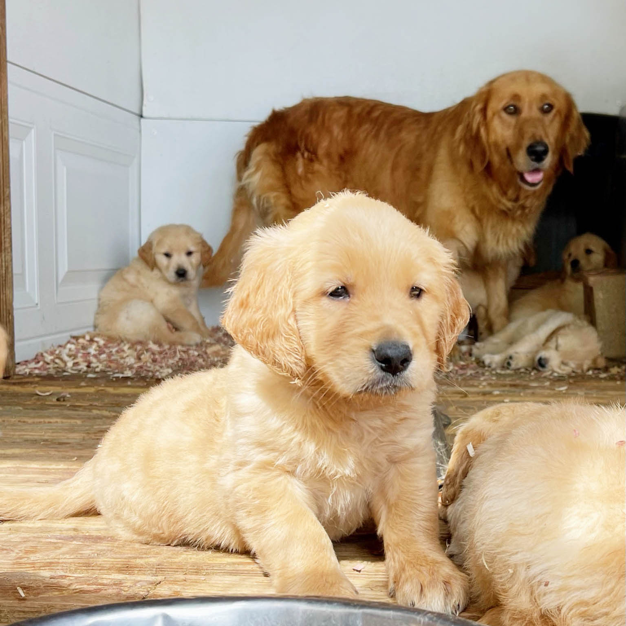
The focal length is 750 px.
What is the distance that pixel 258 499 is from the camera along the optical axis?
53.4 inches

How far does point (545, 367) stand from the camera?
4.19 m

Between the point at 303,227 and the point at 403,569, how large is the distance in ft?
2.13

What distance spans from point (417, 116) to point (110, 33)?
210 cm

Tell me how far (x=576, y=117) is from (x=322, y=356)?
3573 mm

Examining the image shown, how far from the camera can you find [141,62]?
5.39 m

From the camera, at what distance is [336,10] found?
5.20 meters

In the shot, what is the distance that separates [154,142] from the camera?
5.53 m

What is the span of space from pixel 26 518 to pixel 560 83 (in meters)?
4.53

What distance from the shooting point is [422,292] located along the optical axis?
1367 mm

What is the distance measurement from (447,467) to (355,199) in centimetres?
74

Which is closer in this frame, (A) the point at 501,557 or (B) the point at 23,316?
(A) the point at 501,557

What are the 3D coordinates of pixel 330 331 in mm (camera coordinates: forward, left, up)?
(1295, -31, -33)

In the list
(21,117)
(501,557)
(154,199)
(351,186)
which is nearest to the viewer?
(501,557)

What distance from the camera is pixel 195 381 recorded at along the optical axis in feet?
5.97

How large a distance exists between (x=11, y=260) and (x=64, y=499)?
6.88ft

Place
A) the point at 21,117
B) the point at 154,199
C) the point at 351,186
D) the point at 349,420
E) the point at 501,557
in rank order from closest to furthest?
1. the point at 501,557
2. the point at 349,420
3. the point at 21,117
4. the point at 351,186
5. the point at 154,199

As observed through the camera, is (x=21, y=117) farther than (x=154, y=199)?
No

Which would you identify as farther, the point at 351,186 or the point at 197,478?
the point at 351,186

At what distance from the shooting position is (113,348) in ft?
15.2

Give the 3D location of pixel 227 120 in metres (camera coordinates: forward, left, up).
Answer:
(5.43, 0.62, 1.39)

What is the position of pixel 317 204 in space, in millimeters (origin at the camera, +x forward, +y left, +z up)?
(1476, -8, 214)

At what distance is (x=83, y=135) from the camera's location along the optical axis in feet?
15.4
